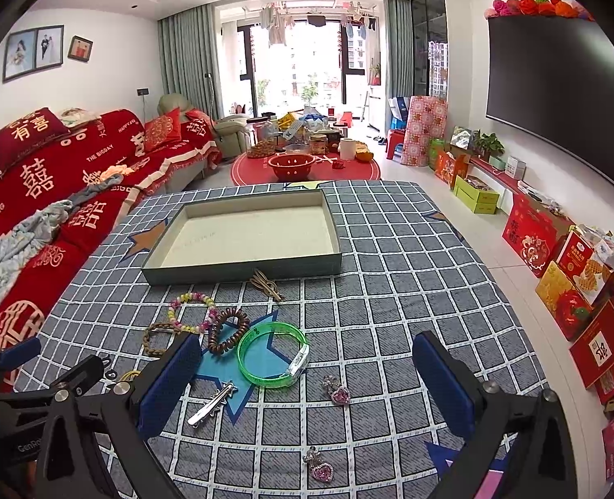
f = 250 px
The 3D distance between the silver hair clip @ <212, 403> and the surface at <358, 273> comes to 10 in.
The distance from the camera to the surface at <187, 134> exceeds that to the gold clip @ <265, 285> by 63 in.
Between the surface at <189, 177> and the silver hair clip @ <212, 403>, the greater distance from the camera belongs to the surface at <189, 177>.
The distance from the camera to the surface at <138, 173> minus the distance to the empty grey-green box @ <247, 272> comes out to 36 in.
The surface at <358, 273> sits 13 in from the camera.
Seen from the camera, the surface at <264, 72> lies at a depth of 148 in.
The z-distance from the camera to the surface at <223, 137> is 91 in.
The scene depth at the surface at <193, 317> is 11 in.
